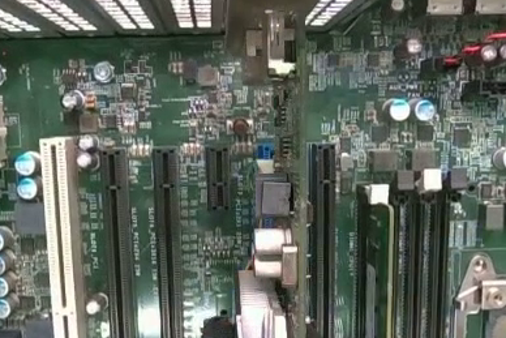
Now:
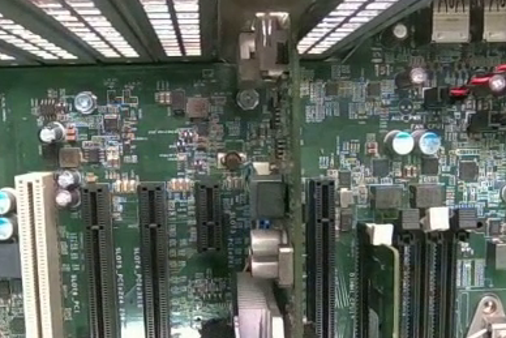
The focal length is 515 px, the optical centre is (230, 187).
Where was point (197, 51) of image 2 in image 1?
[208, 22]
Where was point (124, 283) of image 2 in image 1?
[139, 241]
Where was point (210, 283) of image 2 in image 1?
[219, 241]
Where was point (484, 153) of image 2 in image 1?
[477, 120]
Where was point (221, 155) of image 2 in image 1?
[229, 122]
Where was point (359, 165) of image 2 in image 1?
[358, 131]
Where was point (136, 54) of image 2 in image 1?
[151, 25]
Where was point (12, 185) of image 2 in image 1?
[36, 149]
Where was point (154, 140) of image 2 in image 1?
[167, 107]
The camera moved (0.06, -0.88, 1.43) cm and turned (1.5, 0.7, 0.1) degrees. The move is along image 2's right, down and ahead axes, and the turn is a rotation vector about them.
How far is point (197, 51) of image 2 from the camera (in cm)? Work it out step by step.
Same point in image 1: (208, 22)
Lens distortion: small
Corrected for the turn = (208, 22) rotated by (-1.5, -0.7, -0.1) degrees = (202, 37)
Disparity in y = 37 - 51 = -14 px
Pixels from centre = 37 - 187 = -150 px
Depth = (focal length · move down - pixels from centre · move ahead) / disparity = (515 · (-0.88) - (-150) · 1.43) / (-14) = (-453.2 - (-214.5)) / (-14) = -238.7 / (-14) = 17.1 cm
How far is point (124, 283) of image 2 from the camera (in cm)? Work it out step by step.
Same point in image 1: (139, 241)
Lens distortion: small
Corrected for the turn = (139, 241) rotated by (-1.5, -0.7, -0.1) degrees = (132, 255)
Disparity in y = 255 - 283 = -28 px
Pixels from centre = 255 - 187 = 68 px
Depth = (focal length · move down - pixels from centre · move ahead) / disparity = (515 · (-0.88) - 68 · 1.43) / (-28) = (-453.2 - 97.24) / (-28) = -550.44 / (-28) = 19.7 cm
